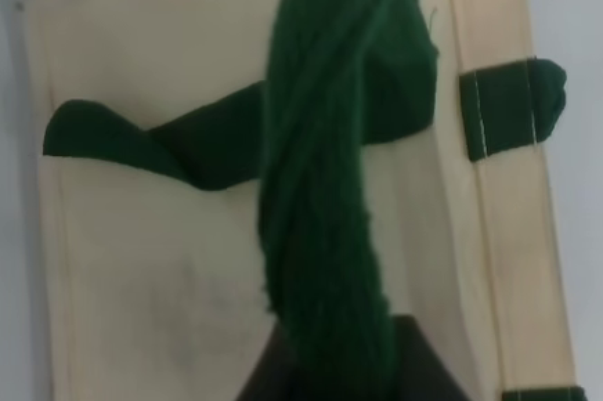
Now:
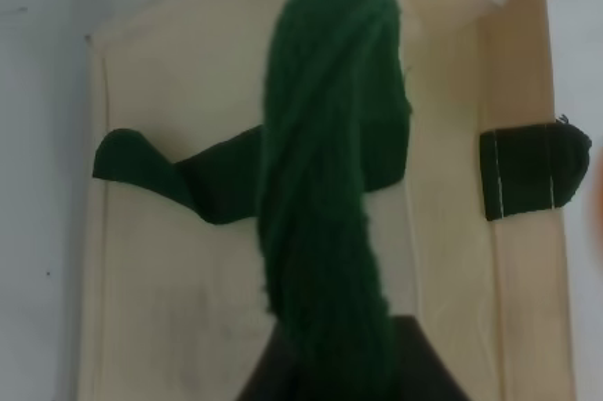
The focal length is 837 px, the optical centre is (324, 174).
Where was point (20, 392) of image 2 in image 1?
[17, 373]
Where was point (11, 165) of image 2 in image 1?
[7, 136]
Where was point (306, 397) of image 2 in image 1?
on the gripper
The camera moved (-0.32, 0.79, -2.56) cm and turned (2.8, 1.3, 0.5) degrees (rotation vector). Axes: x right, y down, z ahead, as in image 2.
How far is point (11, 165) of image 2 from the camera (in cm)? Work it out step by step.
Same point in image 1: (7, 136)
Lens distortion: small
Without the rotation = (7, 136) rotated by (-2.8, -1.3, -0.5) degrees = (-15, 180)
Parallax in x = -15 - 11 = -26 px
Pixels from centre = -15 - 324 = -339 px
Depth = (focal length * move right - pixels from centre * move ahead) / parallax = (837 * (-0.32) - (-339) * (-2.56)) / (-26) = (-267.84 - 867.84) / (-26) = -1135.68 / (-26) = 43.7 cm
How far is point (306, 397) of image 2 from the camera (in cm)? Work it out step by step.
Same point in image 1: it moves with the camera, so can't triangulate
Depth by eye ~ 9.7 cm
